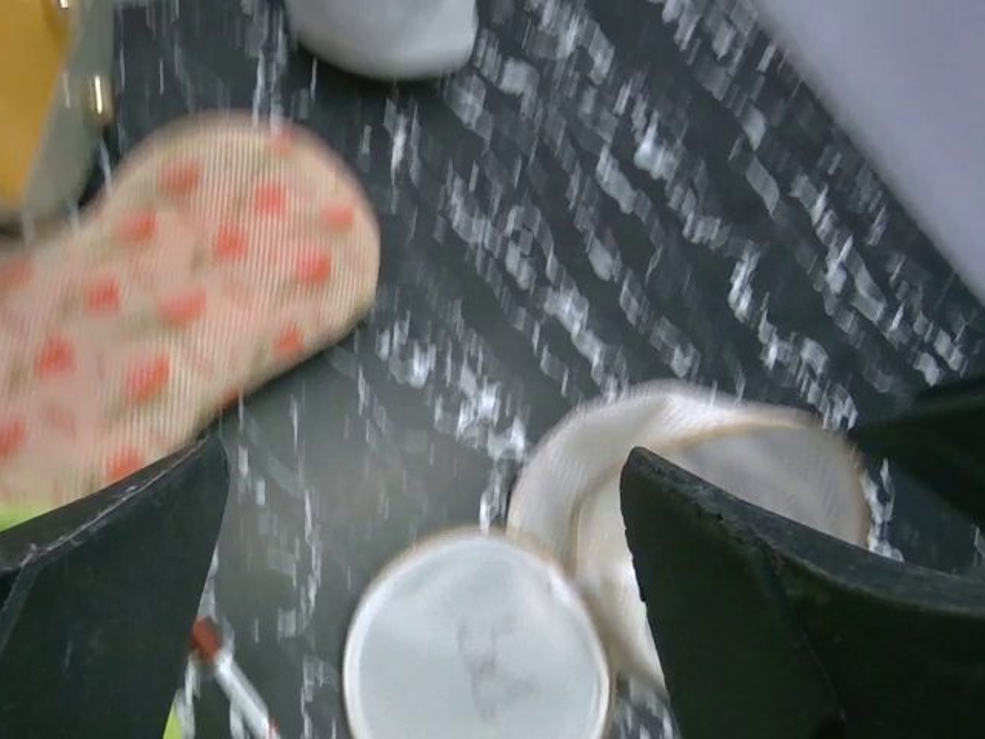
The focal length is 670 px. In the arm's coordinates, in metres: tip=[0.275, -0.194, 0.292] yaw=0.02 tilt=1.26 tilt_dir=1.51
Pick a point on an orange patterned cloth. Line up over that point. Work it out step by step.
Orange patterned cloth: at (62, 353)
Where the gripper would land: (320, 574)
Error right in the image: about -0.154 m
Error up in the image: about 0.111 m
Image right, in the arm's axes = (cos(yaw), sin(yaw)) = (cos(0.02), sin(0.02)) = (1.000, 0.020)
Image up, in the arm's axes = (-sin(yaw), cos(yaw)) = (-0.020, 1.000)
Move = error right * image right + error up * image up = -0.154 * (1.000, 0.020) + 0.111 * (-0.020, 1.000) = (-0.156, 0.108) m
Target = tip + move = (0.275, -0.194) + (-0.156, 0.108) = (0.119, -0.086) m
Length of the move = sqrt((-0.156)^2 + 0.108^2) = 0.190 m
Lined up before the move (within 0.02 m)? 0.190 >= 0.02, so no
